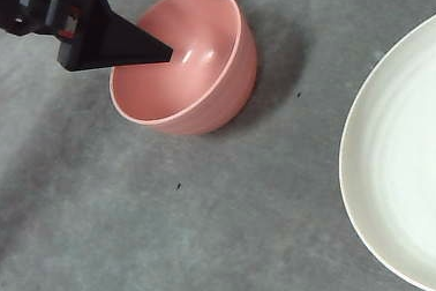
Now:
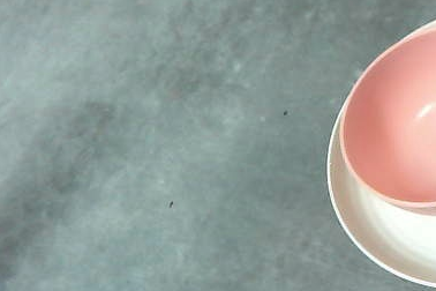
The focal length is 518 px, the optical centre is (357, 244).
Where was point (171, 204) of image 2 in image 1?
[178, 186]
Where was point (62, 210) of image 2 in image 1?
[70, 186]
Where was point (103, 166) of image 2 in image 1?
[111, 142]
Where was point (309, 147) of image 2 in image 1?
[322, 133]
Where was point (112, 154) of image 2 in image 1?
[121, 129]
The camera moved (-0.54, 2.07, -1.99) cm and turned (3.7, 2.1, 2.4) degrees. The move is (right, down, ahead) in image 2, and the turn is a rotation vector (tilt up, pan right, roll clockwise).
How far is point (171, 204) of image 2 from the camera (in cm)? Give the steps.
In image 1: (178, 186)
Lens distortion: small
With the camera's turn undone = (178, 186) rotated by (-3.7, -2.1, -2.4) degrees = (156, 227)
Disparity in y = 227 - 204 = 23 px
Pixels from centre = 227 - 244 = -17 px
Depth = (focal length * move down - pixels from centre * move ahead) / disparity = (518 * 2.07 - (-17) * (-1.99)) / 23 = (1072.26 - 33.83) / 23 = 1038.43 / 23 = 45.1 cm
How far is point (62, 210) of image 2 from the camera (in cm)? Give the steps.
In image 1: (70, 186)
Lens distortion: small
With the camera's turn undone = (70, 186) rotated by (-3.7, -2.1, -2.4) degrees = (44, 231)
Disparity in y = 231 - 210 = 21 px
Pixels from centre = 231 - 244 = -13 px
Depth = (focal length * move down - pixels from centre * move ahead) / disparity = (518 * 2.07 - (-13) * (-1.99)) / 21 = (1072.26 - 25.87) / 21 = 1046.39 / 21 = 49.8 cm
